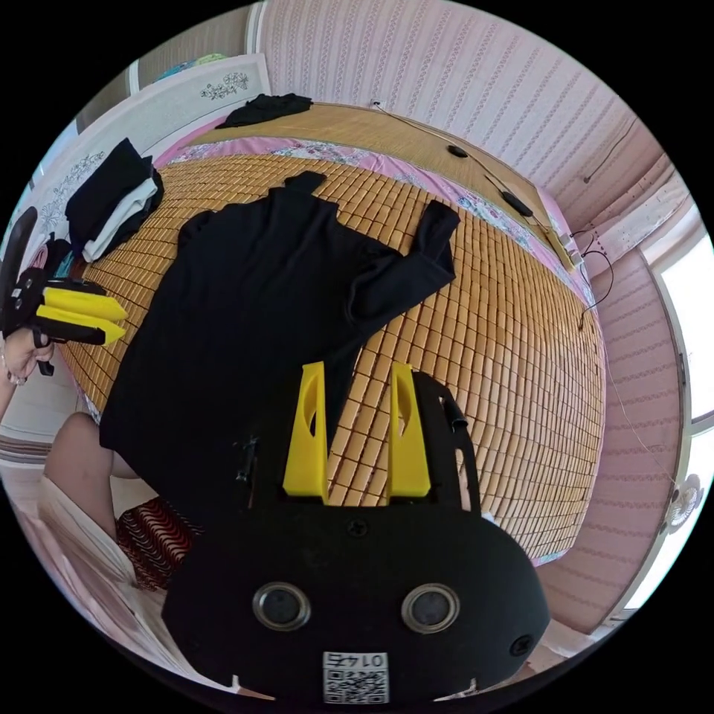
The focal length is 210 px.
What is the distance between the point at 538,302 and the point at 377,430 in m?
0.573

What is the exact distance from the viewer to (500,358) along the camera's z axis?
0.370 meters

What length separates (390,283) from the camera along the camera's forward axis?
1.117 feet

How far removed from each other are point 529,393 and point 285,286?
544 millimetres

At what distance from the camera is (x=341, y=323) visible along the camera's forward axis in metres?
0.327

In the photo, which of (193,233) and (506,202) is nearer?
(193,233)

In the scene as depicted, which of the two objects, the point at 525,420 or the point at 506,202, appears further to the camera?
the point at 506,202

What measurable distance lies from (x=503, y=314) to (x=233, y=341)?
1.810 ft

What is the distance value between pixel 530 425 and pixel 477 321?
260mm

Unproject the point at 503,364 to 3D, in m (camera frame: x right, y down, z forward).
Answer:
(0.306, -0.001, 0.371)

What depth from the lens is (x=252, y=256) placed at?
13.41 inches

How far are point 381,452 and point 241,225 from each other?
520mm

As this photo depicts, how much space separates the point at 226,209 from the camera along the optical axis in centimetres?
35.5

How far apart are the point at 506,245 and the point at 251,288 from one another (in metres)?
0.693

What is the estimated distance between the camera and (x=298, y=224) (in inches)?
14.44

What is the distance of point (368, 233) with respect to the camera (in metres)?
0.392

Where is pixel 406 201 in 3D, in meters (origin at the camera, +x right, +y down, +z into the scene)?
(0.132, -0.428, 0.442)

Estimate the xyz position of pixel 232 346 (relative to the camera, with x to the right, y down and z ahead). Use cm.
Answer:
(-20.1, -2.9, 30.2)

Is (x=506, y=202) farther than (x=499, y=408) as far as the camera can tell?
Yes

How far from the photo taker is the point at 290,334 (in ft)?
1.042

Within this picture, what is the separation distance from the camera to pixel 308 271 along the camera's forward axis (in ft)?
1.136
